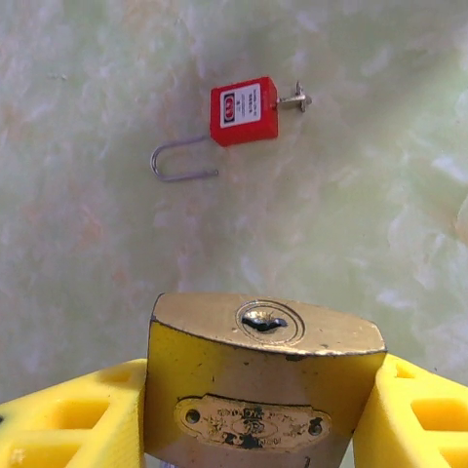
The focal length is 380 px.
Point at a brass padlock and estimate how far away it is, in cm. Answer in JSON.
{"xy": [260, 382], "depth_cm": 7.2}
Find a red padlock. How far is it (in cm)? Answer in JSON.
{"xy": [243, 107], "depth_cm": 26.5}
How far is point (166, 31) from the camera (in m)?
0.329
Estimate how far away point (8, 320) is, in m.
0.333
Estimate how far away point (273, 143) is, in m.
0.275
